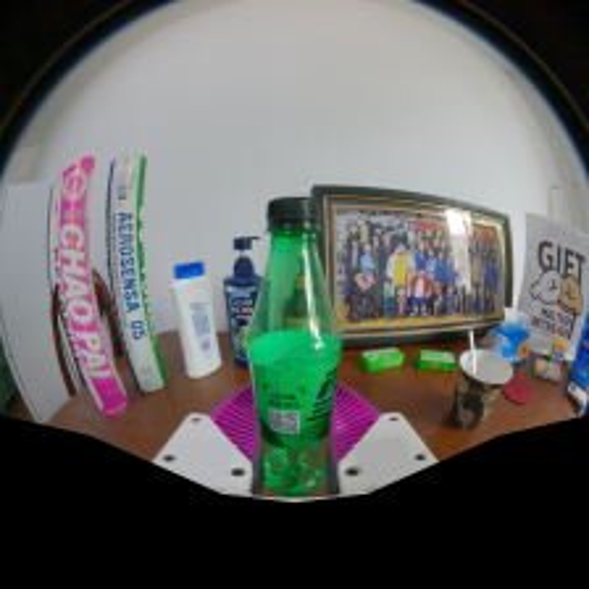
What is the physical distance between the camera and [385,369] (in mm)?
402

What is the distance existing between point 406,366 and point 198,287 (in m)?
0.41

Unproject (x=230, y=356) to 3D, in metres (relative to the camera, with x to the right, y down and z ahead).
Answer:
(-0.139, 0.134, 0.470)

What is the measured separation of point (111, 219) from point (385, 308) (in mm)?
545

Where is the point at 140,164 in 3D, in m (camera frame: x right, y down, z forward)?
(-0.237, -0.199, 0.248)

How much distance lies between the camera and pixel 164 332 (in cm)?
58.5

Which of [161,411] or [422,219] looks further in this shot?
[422,219]

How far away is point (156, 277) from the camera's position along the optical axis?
559 mm

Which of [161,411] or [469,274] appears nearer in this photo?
[161,411]

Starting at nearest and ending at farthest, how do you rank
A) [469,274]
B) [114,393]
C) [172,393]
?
[114,393] < [172,393] < [469,274]

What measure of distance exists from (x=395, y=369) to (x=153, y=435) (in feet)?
1.41

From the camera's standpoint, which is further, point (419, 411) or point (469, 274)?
point (469, 274)

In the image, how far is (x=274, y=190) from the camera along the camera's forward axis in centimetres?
51.0

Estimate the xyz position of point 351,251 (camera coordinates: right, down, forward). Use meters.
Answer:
(0.120, -0.091, 0.479)

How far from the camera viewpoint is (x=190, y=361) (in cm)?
36.9

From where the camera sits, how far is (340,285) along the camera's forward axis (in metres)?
0.48

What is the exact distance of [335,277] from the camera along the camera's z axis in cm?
48.2

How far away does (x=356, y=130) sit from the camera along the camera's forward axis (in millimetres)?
467

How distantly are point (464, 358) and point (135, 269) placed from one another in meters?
0.49

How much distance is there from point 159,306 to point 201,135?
0.49m

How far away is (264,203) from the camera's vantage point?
0.52 meters

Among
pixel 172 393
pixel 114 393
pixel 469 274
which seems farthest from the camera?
pixel 469 274

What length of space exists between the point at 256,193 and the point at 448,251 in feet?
1.61
